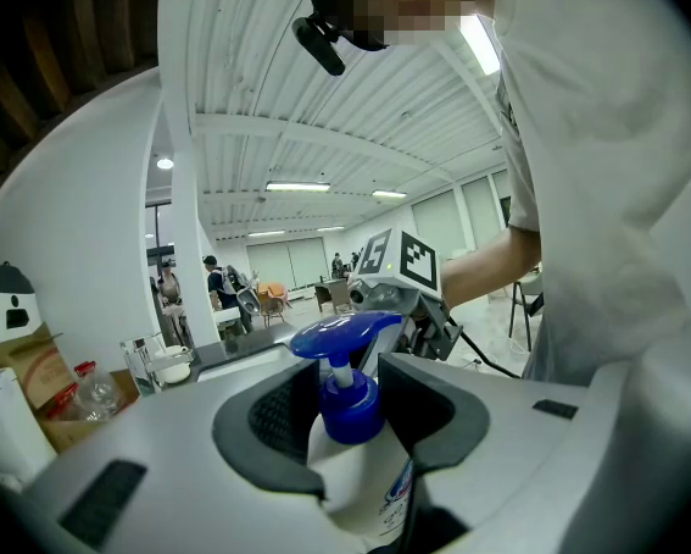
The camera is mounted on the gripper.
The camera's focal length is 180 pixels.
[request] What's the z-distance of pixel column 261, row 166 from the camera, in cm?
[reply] 247.7
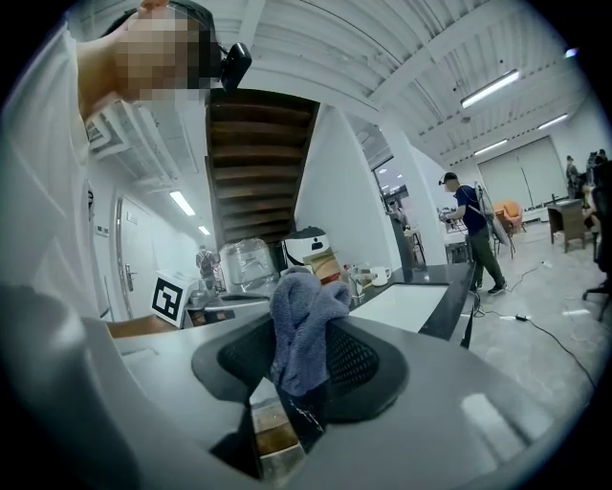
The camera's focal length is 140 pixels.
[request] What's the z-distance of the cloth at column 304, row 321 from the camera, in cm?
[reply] 9.0
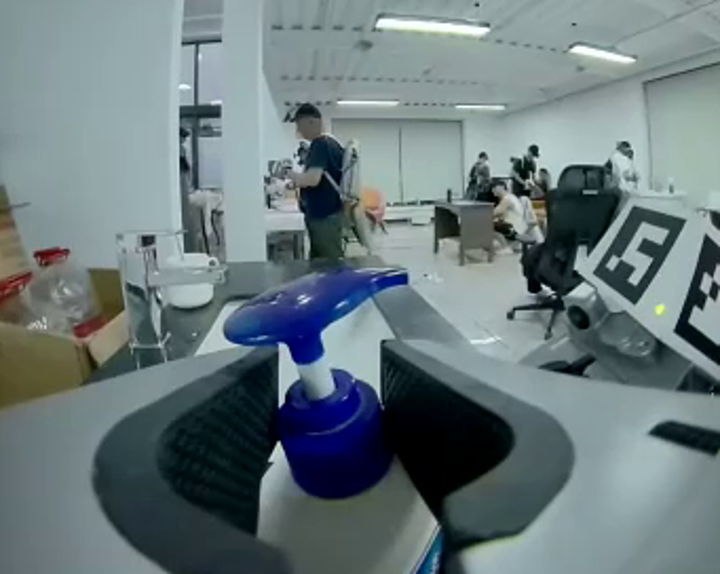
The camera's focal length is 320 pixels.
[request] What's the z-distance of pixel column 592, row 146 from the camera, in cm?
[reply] 392.4
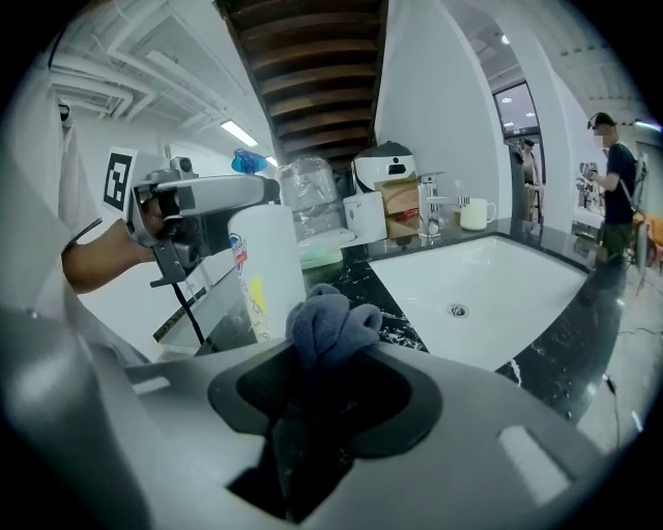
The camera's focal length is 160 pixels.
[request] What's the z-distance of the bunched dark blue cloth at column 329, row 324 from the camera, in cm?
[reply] 8.8
